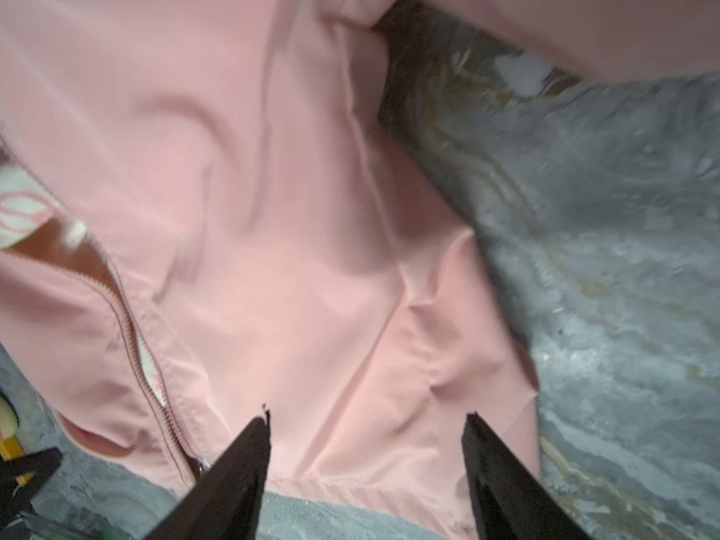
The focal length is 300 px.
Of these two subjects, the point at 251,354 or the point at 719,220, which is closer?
the point at 719,220

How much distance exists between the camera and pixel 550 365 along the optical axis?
147 mm

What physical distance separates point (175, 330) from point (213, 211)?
4.18 inches

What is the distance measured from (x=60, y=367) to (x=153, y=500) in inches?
7.64

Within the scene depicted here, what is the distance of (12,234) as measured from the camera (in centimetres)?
20.9

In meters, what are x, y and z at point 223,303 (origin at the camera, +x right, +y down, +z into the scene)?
(-0.077, 0.017, 0.174)

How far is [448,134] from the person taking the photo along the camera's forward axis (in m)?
0.14

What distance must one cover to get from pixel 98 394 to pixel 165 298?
0.16 m

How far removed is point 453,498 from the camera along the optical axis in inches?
7.03

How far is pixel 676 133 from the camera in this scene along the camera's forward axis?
10.7 cm

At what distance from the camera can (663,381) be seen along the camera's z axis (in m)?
0.13

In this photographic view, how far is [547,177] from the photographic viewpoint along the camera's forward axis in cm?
12.6

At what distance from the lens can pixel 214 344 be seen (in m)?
0.19

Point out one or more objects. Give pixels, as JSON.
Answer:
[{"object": "zipper slider", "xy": [203, 464]}]

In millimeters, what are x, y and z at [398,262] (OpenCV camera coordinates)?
(18, -3, 141)

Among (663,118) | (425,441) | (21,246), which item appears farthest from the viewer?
(21,246)

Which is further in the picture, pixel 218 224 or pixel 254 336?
pixel 254 336

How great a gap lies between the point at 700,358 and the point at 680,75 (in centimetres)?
10.5
